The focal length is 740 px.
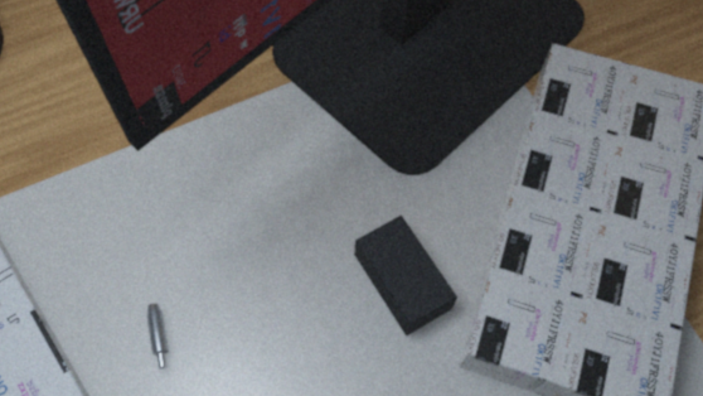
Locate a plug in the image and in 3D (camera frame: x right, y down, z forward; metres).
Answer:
[158,334], at (-0.129, 0.091, 0.492)

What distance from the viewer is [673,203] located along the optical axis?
1.672 feet

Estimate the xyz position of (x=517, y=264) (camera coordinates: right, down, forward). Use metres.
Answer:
(0.108, 0.043, 0.489)

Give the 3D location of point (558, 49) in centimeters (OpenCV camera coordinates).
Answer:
(15.5, -11.1, 56.1)

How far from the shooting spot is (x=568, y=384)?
0.457 metres

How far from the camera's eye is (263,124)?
574mm

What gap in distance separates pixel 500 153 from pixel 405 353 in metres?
0.172

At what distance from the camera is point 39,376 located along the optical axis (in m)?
0.470

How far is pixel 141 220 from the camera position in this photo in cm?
53.8

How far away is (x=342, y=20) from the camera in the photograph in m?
0.605

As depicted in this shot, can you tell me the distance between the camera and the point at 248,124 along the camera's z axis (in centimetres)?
57.4

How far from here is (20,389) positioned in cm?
46.6

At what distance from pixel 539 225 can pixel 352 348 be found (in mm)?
151

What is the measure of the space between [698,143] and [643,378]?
0.177 meters
